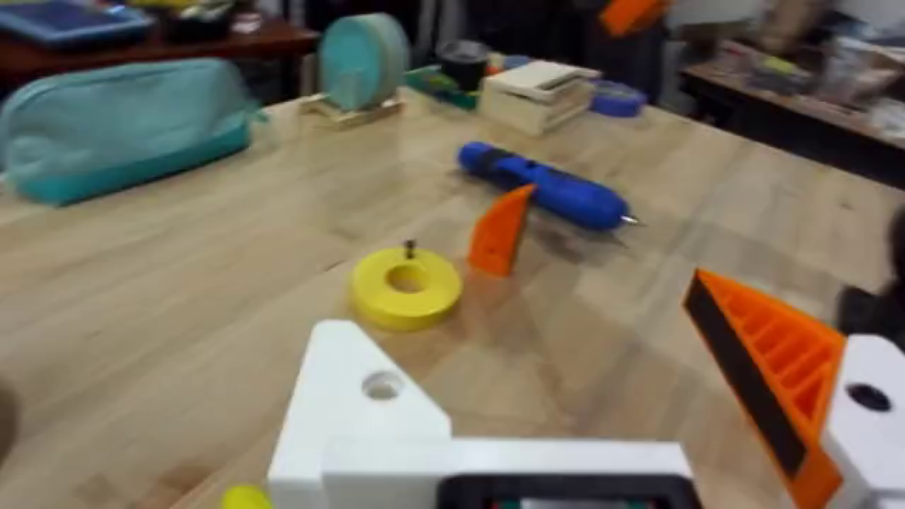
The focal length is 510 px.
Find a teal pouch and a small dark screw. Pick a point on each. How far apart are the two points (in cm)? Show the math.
Teal pouch: at (127, 120), depth ≈ 48.7 cm
Small dark screw: at (410, 250), depth ≈ 44.5 cm
Offset across the image ≈ 29.7 cm
Depth offset = 48.7 - 44.5 = 4.2 cm
Total distance = √(offset across the image² + depth offset²) = √(29.7² + 4.2²) = 30.0 cm
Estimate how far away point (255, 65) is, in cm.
298.1
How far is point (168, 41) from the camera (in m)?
1.17
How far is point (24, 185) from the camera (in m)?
0.45
